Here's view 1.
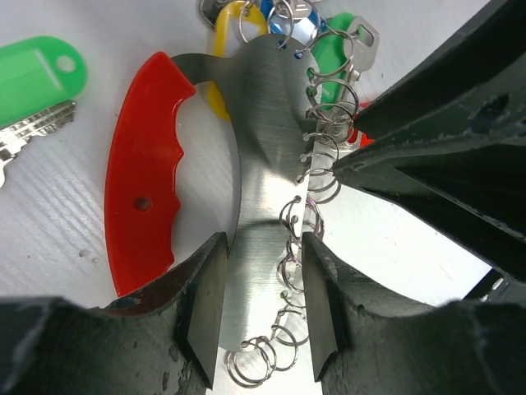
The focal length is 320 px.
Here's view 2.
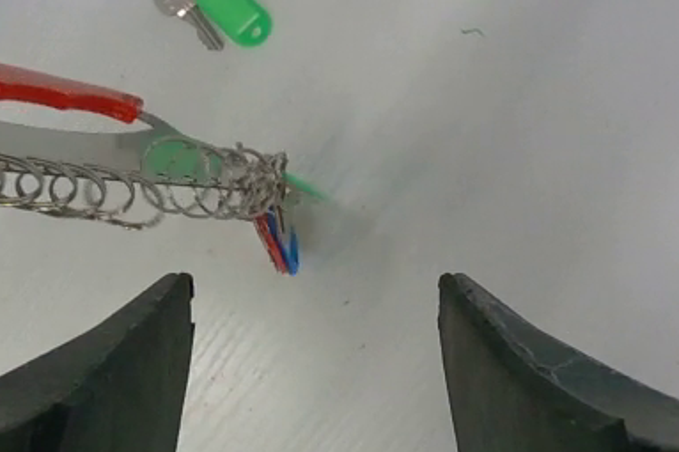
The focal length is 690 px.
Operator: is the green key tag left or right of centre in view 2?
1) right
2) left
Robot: 2
